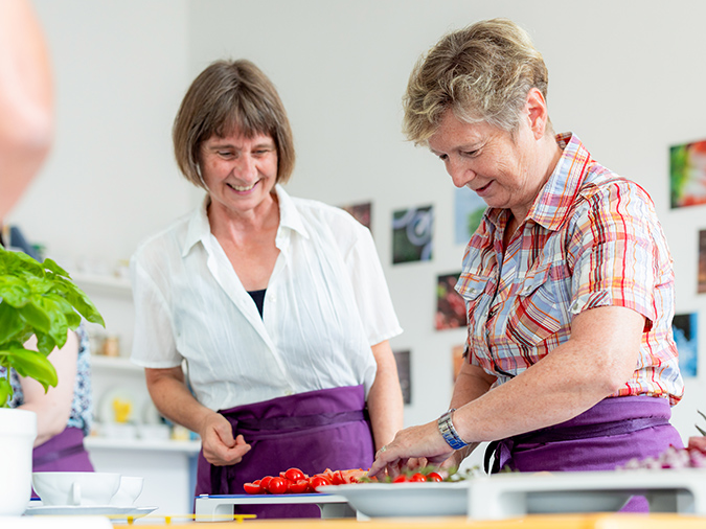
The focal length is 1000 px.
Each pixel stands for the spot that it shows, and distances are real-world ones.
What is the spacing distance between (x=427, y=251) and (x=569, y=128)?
2.58 feet

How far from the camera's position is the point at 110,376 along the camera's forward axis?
4773 millimetres

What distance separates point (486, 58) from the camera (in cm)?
171

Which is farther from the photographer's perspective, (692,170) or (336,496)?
(692,170)

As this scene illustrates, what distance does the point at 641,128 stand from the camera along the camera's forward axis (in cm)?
360

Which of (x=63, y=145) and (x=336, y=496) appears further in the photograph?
(x=63, y=145)

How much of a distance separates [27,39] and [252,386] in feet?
5.54

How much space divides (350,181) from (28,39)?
3.97 m

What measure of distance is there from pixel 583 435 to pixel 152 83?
4060 mm

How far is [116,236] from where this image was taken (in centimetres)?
492

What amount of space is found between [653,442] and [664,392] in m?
0.10

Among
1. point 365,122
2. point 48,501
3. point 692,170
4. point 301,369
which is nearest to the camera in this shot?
point 48,501

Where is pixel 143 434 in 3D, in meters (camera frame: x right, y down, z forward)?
(-0.95, 0.77, 4.57)

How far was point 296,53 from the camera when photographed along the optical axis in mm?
4865

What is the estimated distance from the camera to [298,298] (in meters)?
2.23

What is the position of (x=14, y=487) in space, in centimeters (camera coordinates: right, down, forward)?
(-33, 22, 97)

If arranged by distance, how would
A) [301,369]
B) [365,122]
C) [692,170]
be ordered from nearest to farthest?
[301,369] → [692,170] → [365,122]

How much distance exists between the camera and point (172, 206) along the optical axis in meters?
5.22

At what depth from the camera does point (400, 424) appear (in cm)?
226

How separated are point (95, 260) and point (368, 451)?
2773 mm

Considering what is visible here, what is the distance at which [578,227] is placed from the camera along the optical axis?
1.58 m

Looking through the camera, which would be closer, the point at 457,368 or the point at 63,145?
the point at 457,368

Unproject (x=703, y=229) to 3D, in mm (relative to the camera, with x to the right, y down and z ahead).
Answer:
(1193, -119, 3412)
